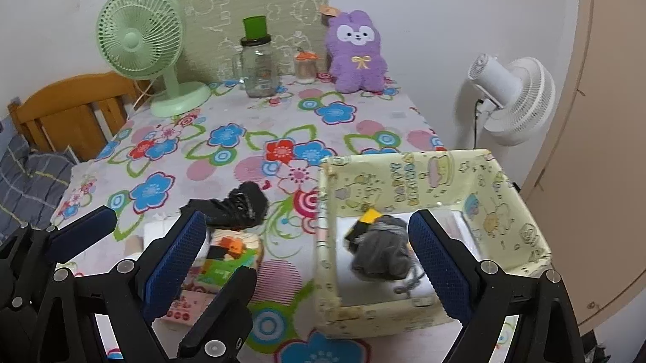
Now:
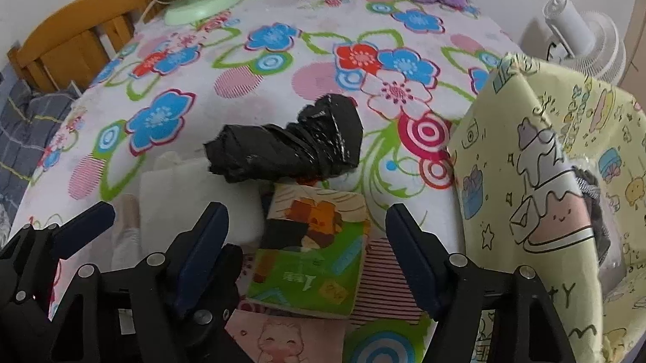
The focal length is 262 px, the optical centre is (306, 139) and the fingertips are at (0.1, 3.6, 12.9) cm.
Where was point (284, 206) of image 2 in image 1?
[218, 239]
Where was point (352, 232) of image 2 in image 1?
[251, 253]
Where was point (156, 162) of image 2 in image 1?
[152, 218]
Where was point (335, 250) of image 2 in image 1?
[241, 261]
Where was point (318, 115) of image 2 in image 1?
[238, 194]
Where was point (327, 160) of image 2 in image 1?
[242, 218]
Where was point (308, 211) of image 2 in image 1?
[229, 242]
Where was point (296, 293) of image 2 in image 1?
[220, 279]
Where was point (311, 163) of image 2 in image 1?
[233, 219]
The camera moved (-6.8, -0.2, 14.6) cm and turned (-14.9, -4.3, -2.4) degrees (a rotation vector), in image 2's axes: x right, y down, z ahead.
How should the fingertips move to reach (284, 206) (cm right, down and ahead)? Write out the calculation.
In image 1: (218, 239)
Lens distortion: too large to triangulate
Depth by eye ≈ 14.4 cm
Right of the camera = (x - centre x) * depth / focal length = (284 - 306) * 14.4 / 262 = -1.2 cm
Down from the camera = (y - centre y) * depth / focal length = (206 - 139) * 14.4 / 262 = 3.7 cm
Offset = (right, down, depth) - fingertips = (-1.2, 3.7, 14.4) - (0.1, 3.6, 12.9) = (-1.3, 0.1, 1.5) cm
Between the fingers? maybe
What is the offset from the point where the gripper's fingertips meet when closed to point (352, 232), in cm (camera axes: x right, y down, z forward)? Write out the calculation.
In image 1: (251, 253)
Lens distortion: too large to triangulate
Depth by eye ≈ 13.5 cm
Right of the camera ≈ 2.5 cm
Down from the camera ≈ 5.1 cm
Offset = (right, down, depth) - fingertips = (2.5, 5.1, 13.5) - (0.1, 3.6, 12.9) = (2.4, 1.5, 0.6) cm
Between the fingers? maybe
